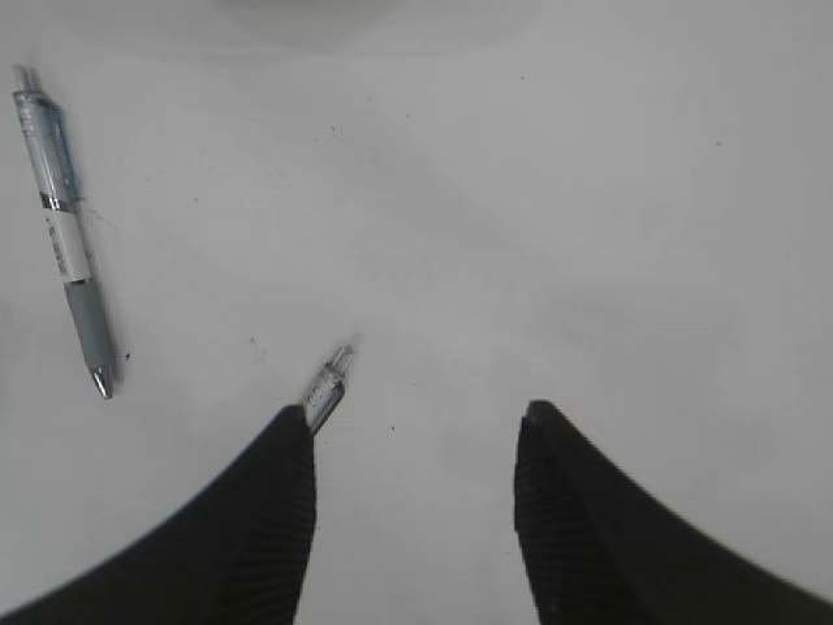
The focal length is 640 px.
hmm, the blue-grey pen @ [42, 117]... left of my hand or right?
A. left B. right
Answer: A. left
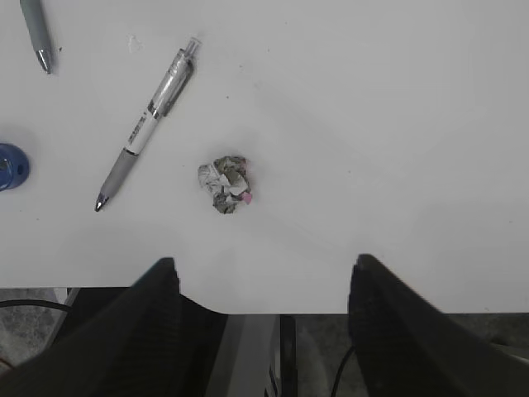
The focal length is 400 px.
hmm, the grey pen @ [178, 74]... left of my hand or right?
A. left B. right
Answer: A. left
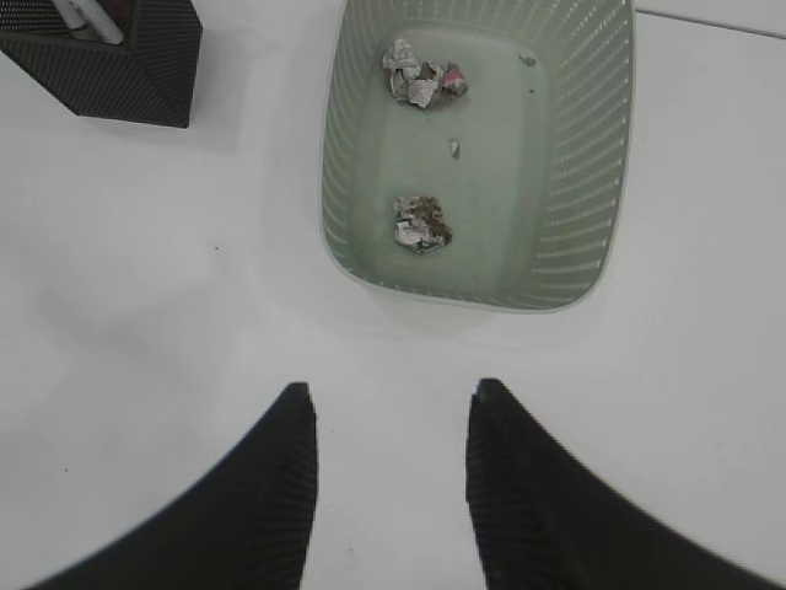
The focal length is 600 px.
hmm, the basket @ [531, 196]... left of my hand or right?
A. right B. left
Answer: A. right
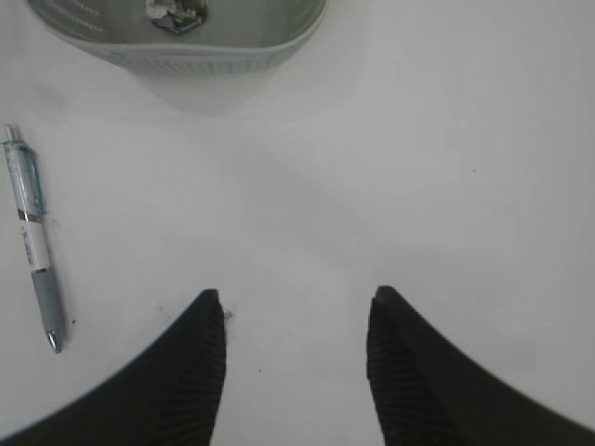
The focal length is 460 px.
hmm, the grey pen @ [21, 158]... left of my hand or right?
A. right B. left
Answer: B. left
